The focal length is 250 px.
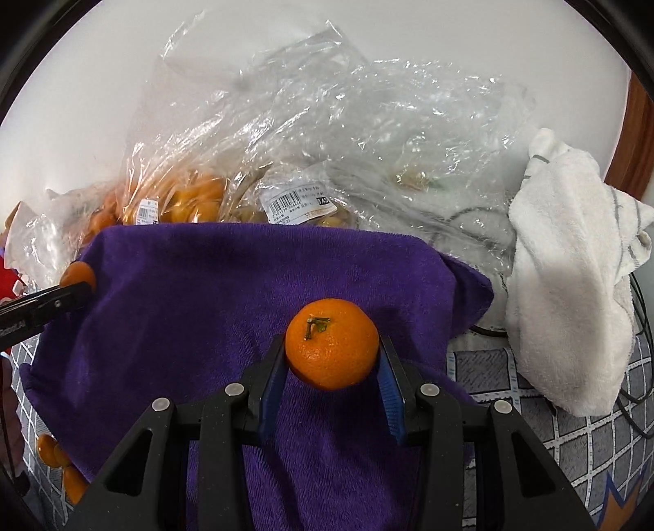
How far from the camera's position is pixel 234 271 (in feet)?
0.59

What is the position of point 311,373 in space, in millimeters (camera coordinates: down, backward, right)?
(36, -92, -8)

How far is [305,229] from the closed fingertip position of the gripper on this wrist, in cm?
7.7

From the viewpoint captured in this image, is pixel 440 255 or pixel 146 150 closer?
pixel 440 255

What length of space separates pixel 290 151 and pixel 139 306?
189 mm

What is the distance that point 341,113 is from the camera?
0.582 ft

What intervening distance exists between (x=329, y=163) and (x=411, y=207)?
0.248 ft

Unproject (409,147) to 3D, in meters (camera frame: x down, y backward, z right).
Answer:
(-0.118, -0.196, 0.070)

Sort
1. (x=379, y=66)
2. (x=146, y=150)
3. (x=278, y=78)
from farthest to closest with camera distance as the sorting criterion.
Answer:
1. (x=146, y=150)
2. (x=278, y=78)
3. (x=379, y=66)

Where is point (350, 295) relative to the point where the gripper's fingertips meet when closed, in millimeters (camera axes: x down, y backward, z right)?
(-26, -26, 10)

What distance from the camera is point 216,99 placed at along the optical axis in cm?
18.9

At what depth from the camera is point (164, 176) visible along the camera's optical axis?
229 millimetres

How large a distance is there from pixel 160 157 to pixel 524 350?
0.38 meters

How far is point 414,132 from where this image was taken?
0.606 ft

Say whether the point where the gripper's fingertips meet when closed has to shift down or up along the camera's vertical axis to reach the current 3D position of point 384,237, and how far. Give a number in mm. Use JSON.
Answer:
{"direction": "up", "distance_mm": 62}

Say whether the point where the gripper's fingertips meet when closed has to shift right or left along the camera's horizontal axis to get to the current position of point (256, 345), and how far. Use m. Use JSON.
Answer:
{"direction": "left", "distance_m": 0.047}

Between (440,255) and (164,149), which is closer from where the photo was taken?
(440,255)

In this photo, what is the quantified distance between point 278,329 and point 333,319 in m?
0.07

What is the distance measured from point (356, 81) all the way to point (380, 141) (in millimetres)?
58

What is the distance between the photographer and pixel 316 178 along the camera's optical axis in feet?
0.57

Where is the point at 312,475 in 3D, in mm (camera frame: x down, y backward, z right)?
(101, -100, -10)

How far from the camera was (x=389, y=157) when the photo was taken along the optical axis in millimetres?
199

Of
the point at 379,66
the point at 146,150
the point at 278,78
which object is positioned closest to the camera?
the point at 379,66

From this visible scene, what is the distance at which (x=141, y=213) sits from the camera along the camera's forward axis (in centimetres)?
22.2

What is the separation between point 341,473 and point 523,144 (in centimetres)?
30.5

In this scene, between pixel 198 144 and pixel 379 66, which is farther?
pixel 198 144

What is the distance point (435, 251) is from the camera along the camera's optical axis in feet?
0.47
